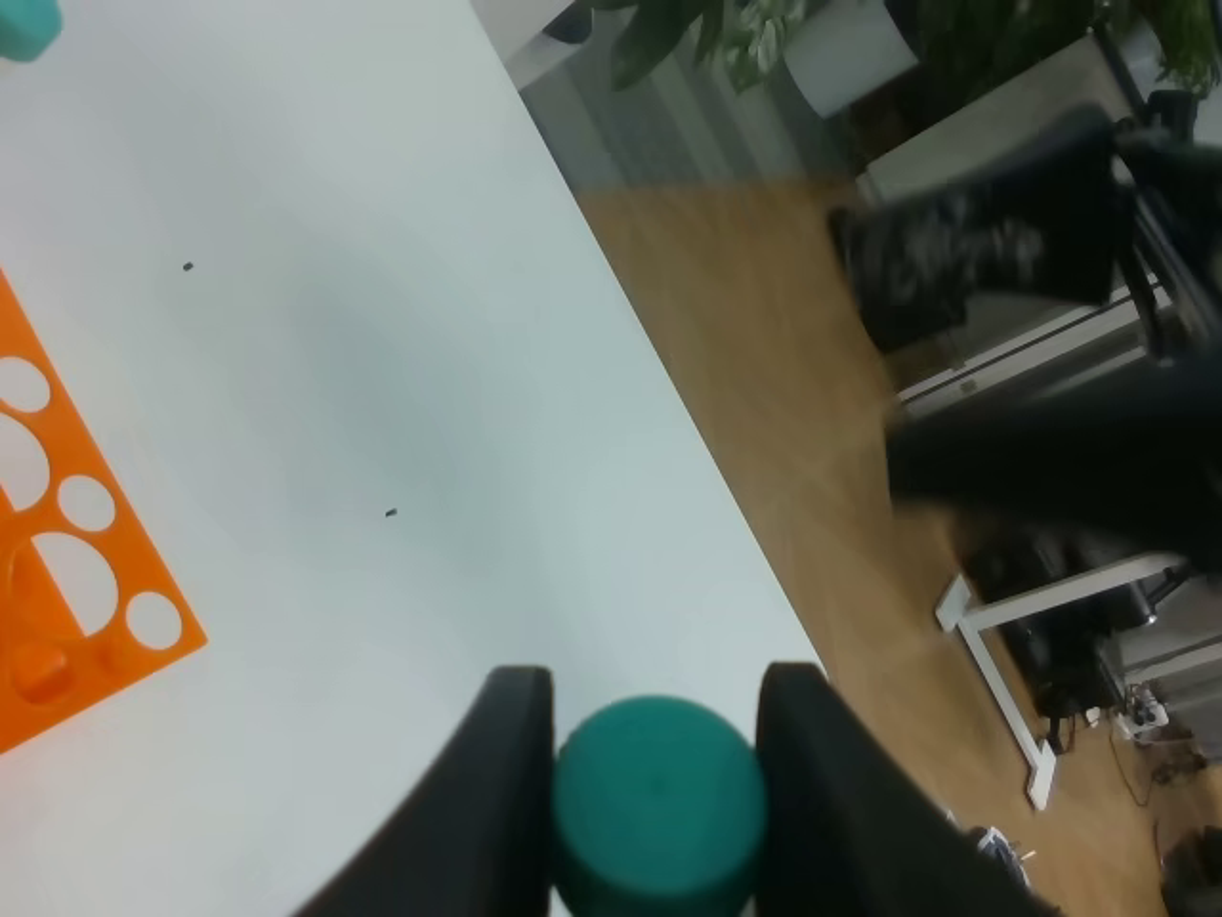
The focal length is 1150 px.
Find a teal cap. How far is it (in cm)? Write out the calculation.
Location: (659, 805)
Opposite edges: (552, 806), (764, 806)
Size in pixels = 764 - 552 = 212 px
Physical size: about 1.9 cm
Depth = focal length * physical size / size in pixels = 1150 * 1.9 / 212 = 10.3 cm
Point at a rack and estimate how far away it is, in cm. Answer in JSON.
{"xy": [77, 575], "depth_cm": 33.9}
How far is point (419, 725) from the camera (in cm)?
42.4
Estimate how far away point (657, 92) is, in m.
2.576
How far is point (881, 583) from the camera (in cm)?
244.1
